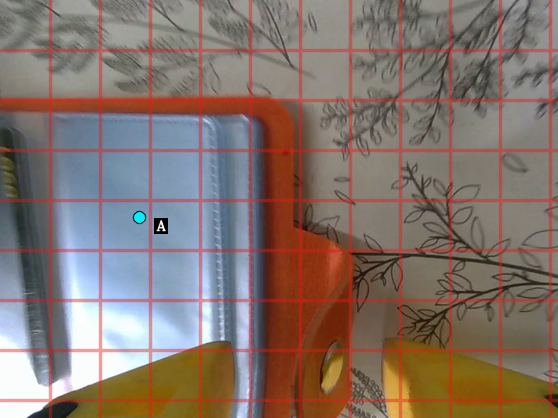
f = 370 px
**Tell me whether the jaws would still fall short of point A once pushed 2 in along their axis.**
no

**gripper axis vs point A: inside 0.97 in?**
no

